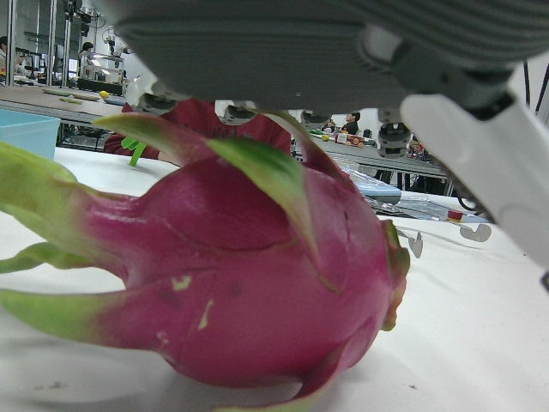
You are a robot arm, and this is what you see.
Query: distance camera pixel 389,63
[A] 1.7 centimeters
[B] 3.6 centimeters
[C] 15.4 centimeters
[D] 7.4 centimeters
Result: [D] 7.4 centimeters
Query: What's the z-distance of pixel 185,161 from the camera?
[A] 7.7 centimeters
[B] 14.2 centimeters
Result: [B] 14.2 centimeters
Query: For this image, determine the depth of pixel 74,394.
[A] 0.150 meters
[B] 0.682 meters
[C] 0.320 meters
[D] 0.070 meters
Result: [A] 0.150 meters
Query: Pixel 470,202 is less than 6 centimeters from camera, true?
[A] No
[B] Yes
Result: [A] No
